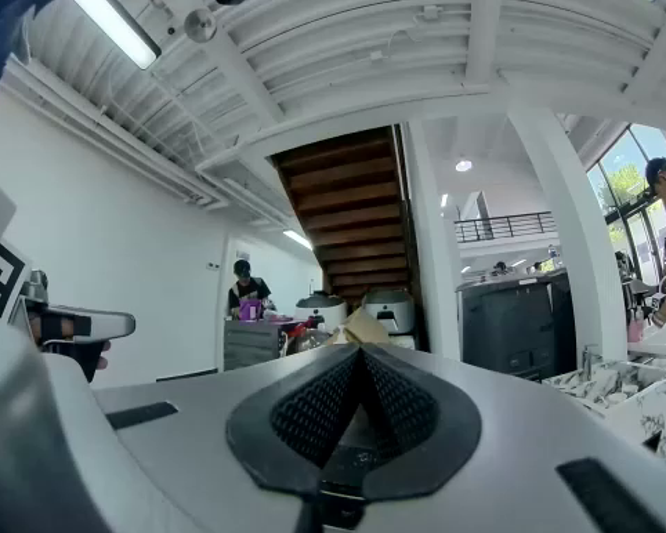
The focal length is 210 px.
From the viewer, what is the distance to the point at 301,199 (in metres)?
2.35

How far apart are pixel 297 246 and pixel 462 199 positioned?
5928 millimetres

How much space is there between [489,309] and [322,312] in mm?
1455

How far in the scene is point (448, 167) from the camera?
5221mm

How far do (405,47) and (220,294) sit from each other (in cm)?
343.8

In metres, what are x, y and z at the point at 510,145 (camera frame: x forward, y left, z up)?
(3.940, -4.904, 3.293)

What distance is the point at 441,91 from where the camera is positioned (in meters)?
1.04

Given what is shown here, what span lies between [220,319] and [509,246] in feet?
25.21

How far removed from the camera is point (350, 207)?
7.664ft

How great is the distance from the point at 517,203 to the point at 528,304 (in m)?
6.88

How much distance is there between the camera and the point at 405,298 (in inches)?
76.73

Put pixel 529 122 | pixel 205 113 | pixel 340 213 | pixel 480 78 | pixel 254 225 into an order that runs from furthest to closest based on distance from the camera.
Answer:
pixel 254 225 > pixel 340 213 > pixel 205 113 > pixel 480 78 > pixel 529 122

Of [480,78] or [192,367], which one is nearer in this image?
[480,78]

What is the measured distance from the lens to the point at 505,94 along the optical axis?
89.7cm

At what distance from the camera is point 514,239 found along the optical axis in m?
5.20

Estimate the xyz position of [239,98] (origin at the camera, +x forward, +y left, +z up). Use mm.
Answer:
(1383, 841, 1376)

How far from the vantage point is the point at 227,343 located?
1.46 metres

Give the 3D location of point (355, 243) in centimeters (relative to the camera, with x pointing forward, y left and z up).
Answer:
(272.8, -29.9, 29.9)

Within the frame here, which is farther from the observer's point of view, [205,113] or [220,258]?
[220,258]

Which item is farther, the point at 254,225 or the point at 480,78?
the point at 254,225

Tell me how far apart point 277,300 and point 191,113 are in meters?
3.24

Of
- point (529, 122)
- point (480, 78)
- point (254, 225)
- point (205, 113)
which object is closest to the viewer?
point (529, 122)

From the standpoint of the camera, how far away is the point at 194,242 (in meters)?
2.51
